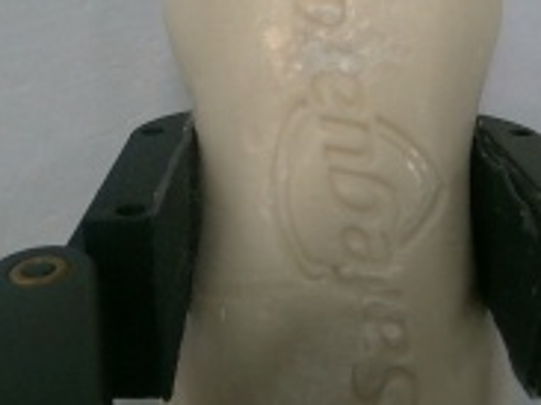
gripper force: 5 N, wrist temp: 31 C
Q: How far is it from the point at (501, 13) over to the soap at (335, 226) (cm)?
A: The direct distance between the point at (501, 13) and the soap at (335, 226) works out to 4 cm.
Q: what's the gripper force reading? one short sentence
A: The gripper force reads 5 N.
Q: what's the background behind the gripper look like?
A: It's a plain, pale grey-white surface.
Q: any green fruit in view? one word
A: No
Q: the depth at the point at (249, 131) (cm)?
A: Relative to the camera, the point at (249, 131) sits at a depth of 9 cm.
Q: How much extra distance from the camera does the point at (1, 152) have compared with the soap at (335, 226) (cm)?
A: The distance from the camera to the point at (1, 152) exceeds that to the soap at (335, 226) by 3 cm.
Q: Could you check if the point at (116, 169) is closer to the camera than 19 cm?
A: Yep
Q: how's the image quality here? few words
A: Soft, low resolution, dim lighting
